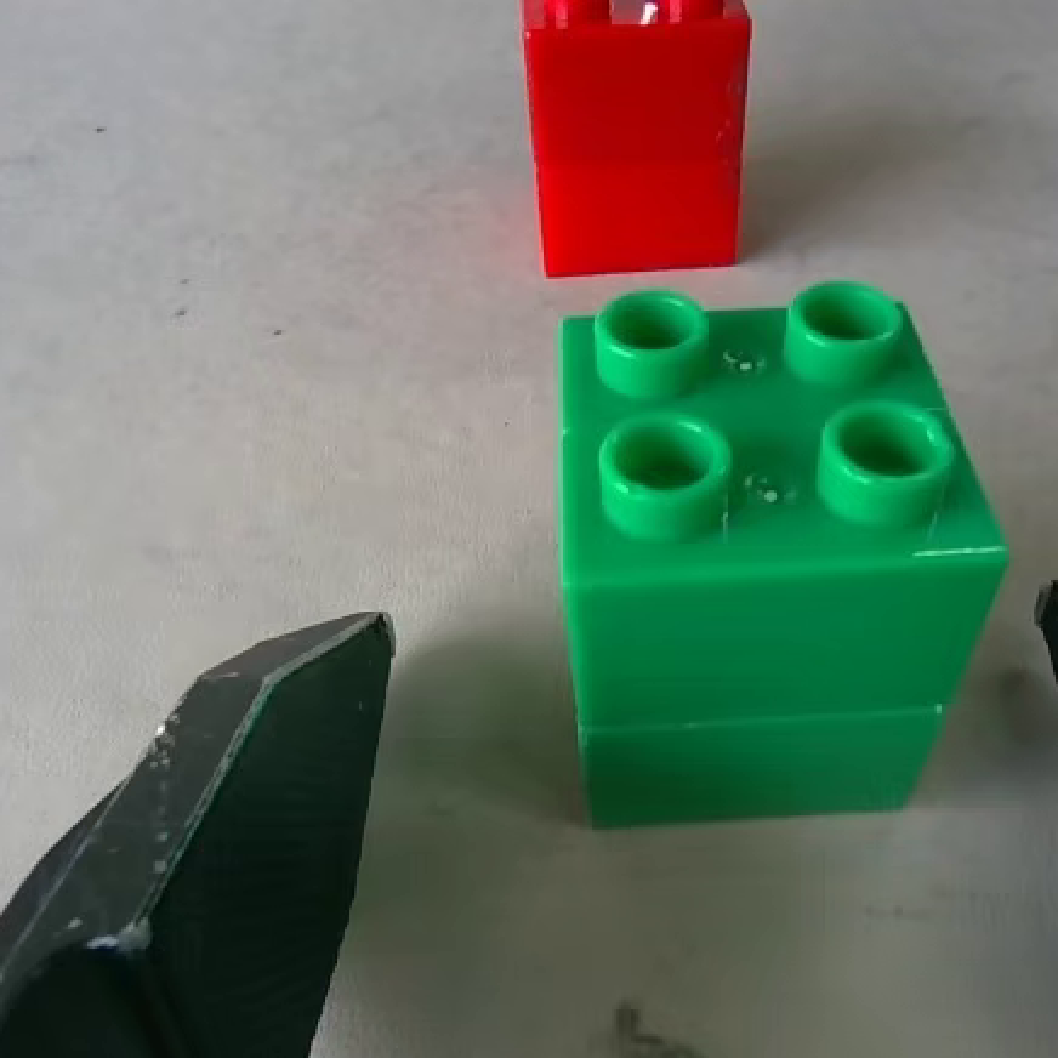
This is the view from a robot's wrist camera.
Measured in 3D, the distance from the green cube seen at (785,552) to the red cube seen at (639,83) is 8.9cm.
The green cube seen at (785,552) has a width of 3.3cm.
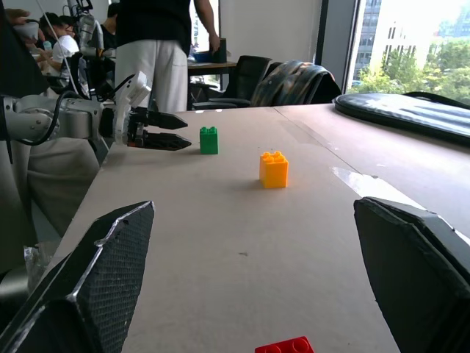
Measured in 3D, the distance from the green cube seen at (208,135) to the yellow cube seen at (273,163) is 15.6cm.
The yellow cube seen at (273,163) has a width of 3.6cm.
